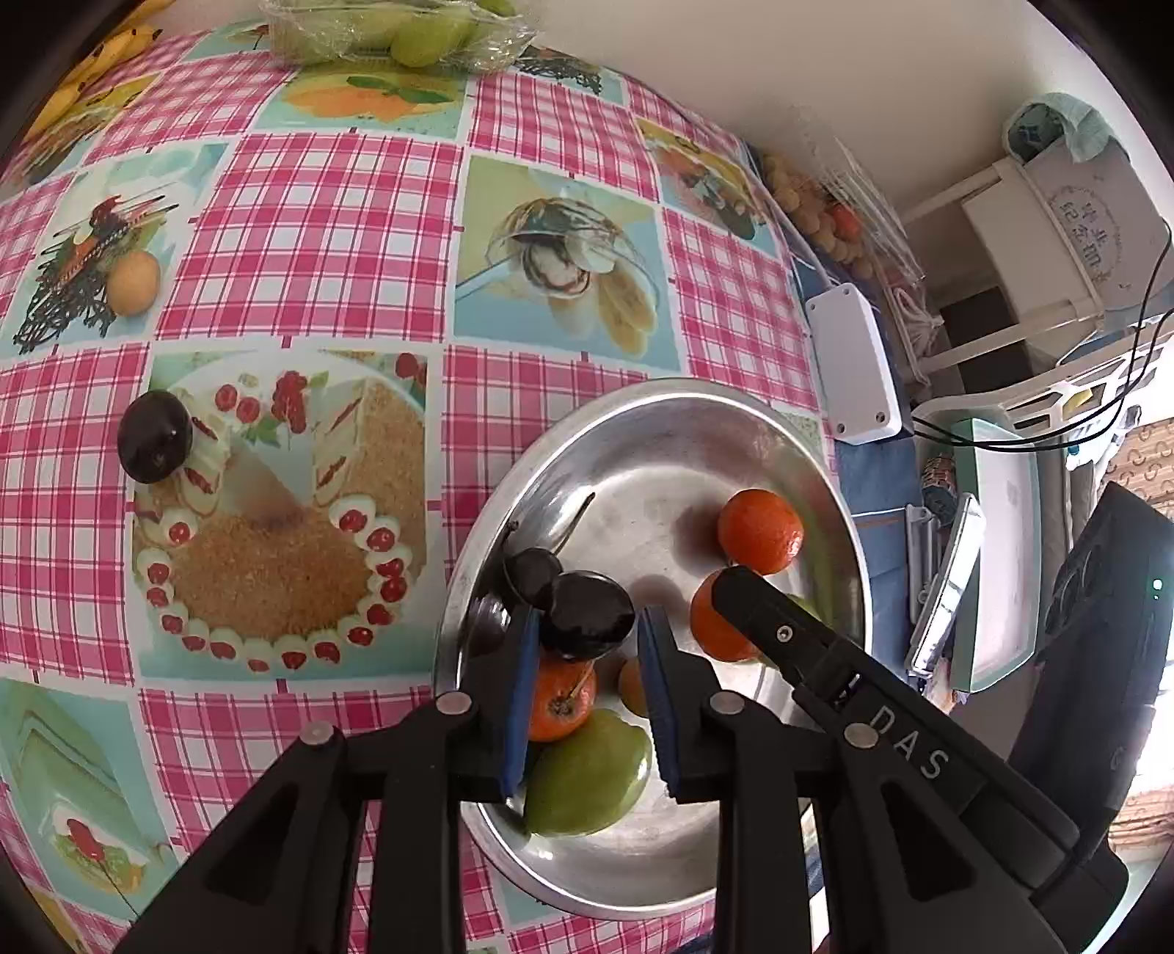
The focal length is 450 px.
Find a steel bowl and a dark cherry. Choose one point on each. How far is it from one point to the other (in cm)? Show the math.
Steel bowl: pixel (662, 452), depth ~ 19.5 cm
Dark cherry: pixel (588, 617), depth ~ 11.7 cm
Gap across the image ~ 6.2 cm
Depth gap = 19.5 - 11.7 = 7.8 cm
Total distance = sqrt(gap across the image**2 + depth gap**2) = sqrt(6.2**2 + 7.8**2) = 10.0 cm
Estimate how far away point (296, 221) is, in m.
0.133
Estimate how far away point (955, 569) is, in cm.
29.7
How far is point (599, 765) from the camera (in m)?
0.130
